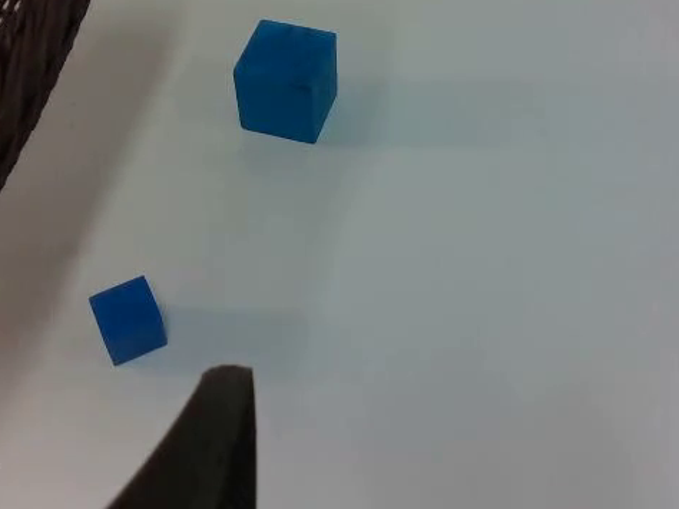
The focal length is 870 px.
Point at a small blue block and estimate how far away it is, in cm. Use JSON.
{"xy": [285, 72], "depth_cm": 49.7}
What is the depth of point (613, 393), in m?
0.413
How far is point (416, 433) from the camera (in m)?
0.406
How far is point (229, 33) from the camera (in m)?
0.604
